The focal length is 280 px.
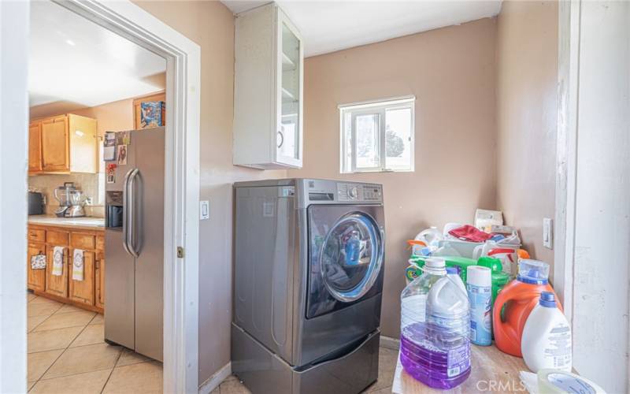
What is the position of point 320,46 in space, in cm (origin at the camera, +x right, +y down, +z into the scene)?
(4, -130, 239)

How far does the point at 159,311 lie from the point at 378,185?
1.77 meters

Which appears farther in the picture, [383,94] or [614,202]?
[383,94]

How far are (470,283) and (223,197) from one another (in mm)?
1472

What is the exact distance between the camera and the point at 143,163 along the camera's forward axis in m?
2.01

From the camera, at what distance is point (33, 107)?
375cm

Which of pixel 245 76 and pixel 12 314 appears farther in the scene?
pixel 245 76

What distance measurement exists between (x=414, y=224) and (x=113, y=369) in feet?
8.13

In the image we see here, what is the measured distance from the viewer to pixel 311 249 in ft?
4.47

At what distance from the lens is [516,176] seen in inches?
59.3

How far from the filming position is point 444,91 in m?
2.14

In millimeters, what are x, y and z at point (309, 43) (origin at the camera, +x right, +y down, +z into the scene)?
(-50, -1297, 2334)

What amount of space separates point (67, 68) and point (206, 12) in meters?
1.96

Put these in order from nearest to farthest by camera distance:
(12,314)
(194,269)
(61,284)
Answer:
(12,314), (194,269), (61,284)

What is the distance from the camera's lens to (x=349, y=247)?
1.59m

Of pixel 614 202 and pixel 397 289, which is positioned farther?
pixel 397 289

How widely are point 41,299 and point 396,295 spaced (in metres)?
3.94

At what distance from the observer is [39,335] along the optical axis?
2414 millimetres

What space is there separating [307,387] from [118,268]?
1751 mm

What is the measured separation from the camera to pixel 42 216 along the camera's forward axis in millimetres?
3824

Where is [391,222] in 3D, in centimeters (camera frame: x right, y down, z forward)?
(64, 21, 229)

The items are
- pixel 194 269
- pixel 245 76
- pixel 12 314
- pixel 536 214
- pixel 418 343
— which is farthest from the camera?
pixel 245 76

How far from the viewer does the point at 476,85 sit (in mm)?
2051
